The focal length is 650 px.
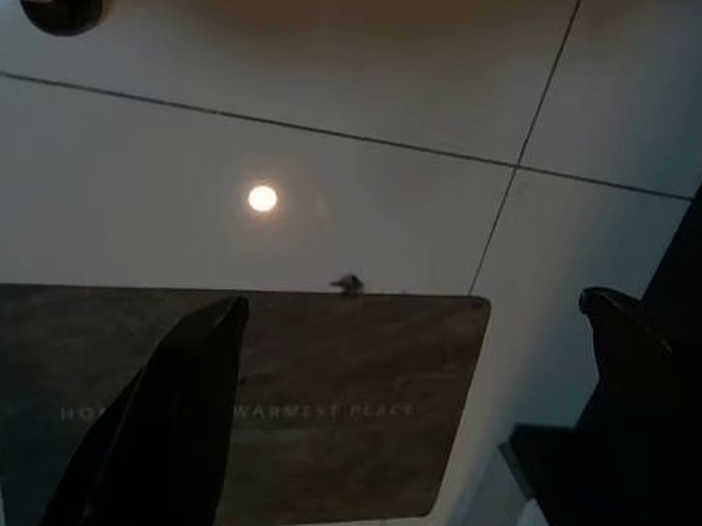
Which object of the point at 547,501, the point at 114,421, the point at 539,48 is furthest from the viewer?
the point at 547,501

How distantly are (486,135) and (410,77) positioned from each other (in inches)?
4.30

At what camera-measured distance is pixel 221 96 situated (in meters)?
0.59

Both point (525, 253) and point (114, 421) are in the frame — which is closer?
point (114, 421)

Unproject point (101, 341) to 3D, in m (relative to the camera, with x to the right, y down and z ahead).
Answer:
(-0.271, 0.084, 0.714)

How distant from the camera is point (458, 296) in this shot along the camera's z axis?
0.77m

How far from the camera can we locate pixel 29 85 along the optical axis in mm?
561

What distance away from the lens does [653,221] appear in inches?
30.34

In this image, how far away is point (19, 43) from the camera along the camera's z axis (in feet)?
1.77

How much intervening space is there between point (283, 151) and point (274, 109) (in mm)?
44

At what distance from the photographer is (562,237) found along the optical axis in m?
0.76

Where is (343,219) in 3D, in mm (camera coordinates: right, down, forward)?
(-8, -47, 689)

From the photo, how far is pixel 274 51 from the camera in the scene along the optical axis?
0.58 m

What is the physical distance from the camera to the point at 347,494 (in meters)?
0.91

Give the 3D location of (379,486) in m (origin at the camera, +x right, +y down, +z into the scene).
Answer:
(0.041, 0.310, 0.916)

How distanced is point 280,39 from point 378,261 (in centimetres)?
26.8

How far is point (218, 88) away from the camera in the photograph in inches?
23.25

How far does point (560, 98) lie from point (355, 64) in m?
0.23

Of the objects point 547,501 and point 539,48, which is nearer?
point 539,48

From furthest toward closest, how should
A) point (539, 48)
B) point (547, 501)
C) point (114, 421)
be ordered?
point (547, 501) → point (539, 48) → point (114, 421)

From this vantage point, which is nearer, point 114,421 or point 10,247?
point 114,421

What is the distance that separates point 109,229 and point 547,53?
0.48 m

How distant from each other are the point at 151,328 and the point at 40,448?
0.21 m
